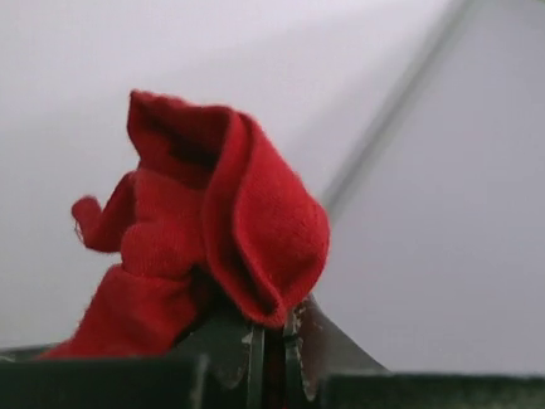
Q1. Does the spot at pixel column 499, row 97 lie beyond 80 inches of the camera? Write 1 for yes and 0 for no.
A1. 0

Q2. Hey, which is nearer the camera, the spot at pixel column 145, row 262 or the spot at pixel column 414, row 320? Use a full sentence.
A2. The nearer to the camera, of the spot at pixel column 145, row 262 and the spot at pixel column 414, row 320, is the spot at pixel column 145, row 262.

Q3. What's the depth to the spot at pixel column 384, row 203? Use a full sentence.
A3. From where the picture was taken, the spot at pixel column 384, row 203 is about 40.0 inches away.

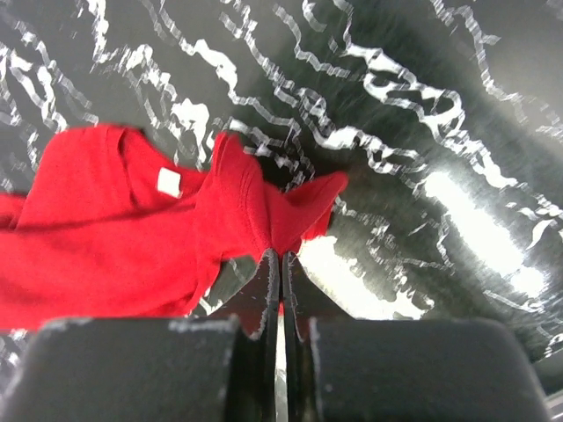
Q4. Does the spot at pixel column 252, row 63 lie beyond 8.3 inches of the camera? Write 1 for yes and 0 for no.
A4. 1

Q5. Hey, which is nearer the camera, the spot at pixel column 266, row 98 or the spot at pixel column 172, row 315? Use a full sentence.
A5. The nearer to the camera, of the spot at pixel column 266, row 98 and the spot at pixel column 172, row 315, is the spot at pixel column 266, row 98.

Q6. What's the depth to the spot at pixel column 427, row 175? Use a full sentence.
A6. From where the picture was taken, the spot at pixel column 427, row 175 is about 10.3 inches away.

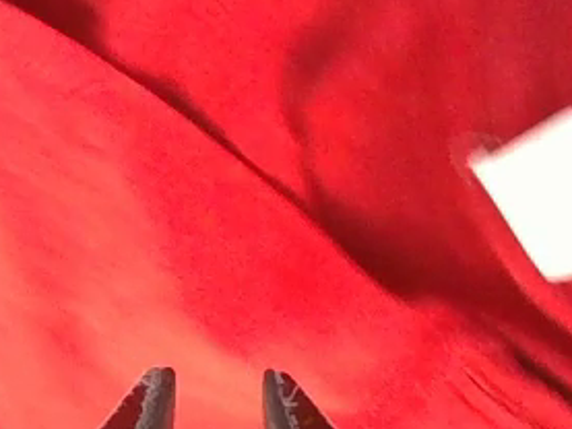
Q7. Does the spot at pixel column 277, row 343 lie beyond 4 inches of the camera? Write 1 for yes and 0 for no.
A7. 1

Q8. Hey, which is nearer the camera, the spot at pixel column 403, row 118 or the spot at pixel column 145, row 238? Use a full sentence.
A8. The nearer to the camera, of the spot at pixel column 403, row 118 and the spot at pixel column 145, row 238, is the spot at pixel column 403, row 118.

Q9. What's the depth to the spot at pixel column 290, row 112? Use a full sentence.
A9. From where the picture was taken, the spot at pixel column 290, row 112 is about 6.6 inches away.

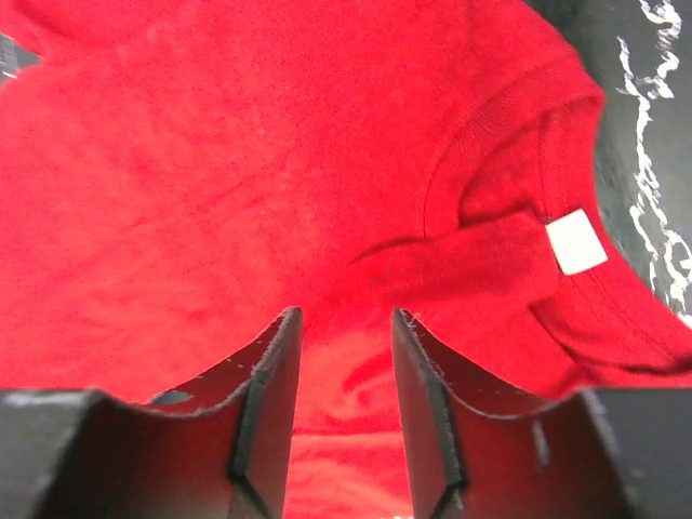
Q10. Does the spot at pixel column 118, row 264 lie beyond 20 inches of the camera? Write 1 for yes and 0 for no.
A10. 0

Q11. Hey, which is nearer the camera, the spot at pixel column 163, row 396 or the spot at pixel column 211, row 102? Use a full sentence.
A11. The nearer to the camera, of the spot at pixel column 163, row 396 and the spot at pixel column 211, row 102, is the spot at pixel column 163, row 396.

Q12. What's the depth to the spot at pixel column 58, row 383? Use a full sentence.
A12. From where the picture was taken, the spot at pixel column 58, row 383 is about 13.8 inches away.

